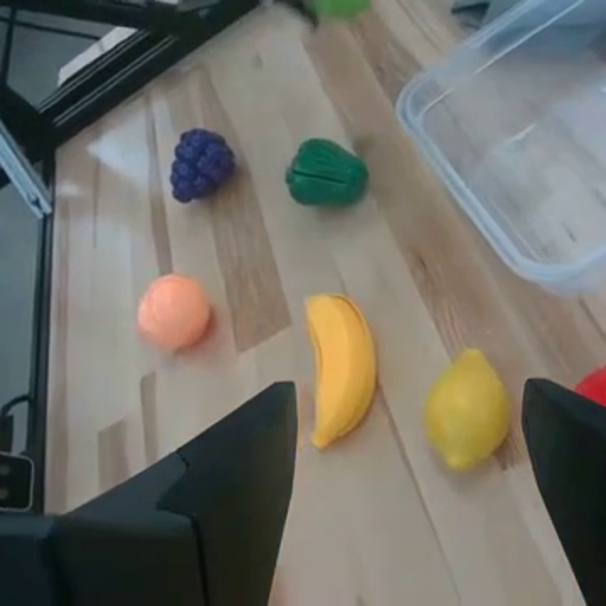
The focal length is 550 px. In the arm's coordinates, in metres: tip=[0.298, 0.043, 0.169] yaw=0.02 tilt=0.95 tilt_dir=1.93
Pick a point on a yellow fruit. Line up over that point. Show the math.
Yellow fruit: pixel (467, 409)
Going straight down, the gripper lands at: (546, 524)
Offset right in the image ≈ -0.023 m
Offset up in the image ≈ 0.047 m
Image right, in the arm's axes = (cos(yaw), sin(yaw)) = (cos(0.02), sin(0.02)) = (1.000, 0.020)
Image up, in the arm's axes = (-sin(yaw), cos(yaw)) = (-0.020, 1.000)
Move = offset right · image right + offset up · image up = -0.023 · (1.000, 0.020) + 0.047 · (-0.020, 1.000) = (-0.024, 0.047) m
Target = tip + move = (0.298, 0.043) + (-0.024, 0.047) = (0.274, 0.090) m
Distance to move = √((-0.024)² + 0.047²) = 0.053 m
Lined up before the move (within 0.02 m)? 0.053 ≥ 0.02, so no
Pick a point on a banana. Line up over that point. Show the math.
Banana: pixel (340, 334)
Going straight down, the gripper lands at: (546, 524)
Offset right in the image ≈ -0.095 m
Offset up in the image ≈ 0.105 m
Image right, in the arm's axes = (cos(yaw), sin(yaw)) = (cos(0.02), sin(0.02)) = (1.000, 0.020)
Image up, in the arm's axes = (-sin(yaw), cos(yaw)) = (-0.020, 1.000)
Move = offset right · image right + offset up · image up = -0.095 · (1.000, 0.020) + 0.105 · (-0.020, 1.000) = (-0.097, 0.103) m
Target = tip + move = (0.298, 0.043) + (-0.097, 0.103) = (0.201, 0.146) m
Distance to move = √((-0.097)² + 0.103²) = 0.141 m
Lined up before the move (within 0.02 m)? 0.141 ≥ 0.02, so no
